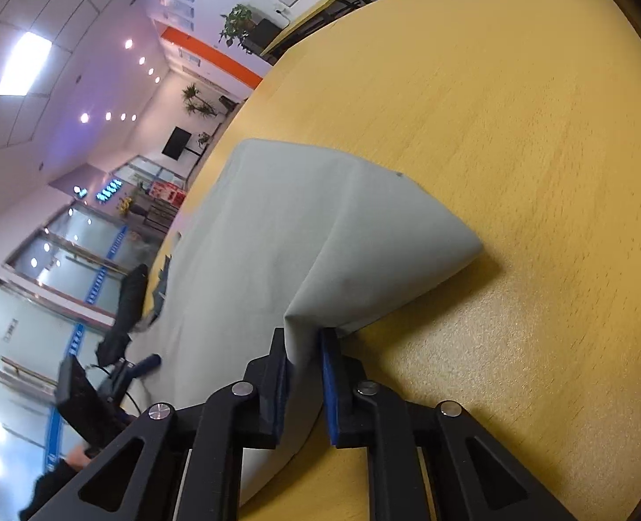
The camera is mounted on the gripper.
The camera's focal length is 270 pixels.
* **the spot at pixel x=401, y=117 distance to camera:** 0.19 m
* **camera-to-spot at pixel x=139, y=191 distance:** 4.14 m
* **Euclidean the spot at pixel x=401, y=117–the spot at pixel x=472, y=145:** 0.08 m
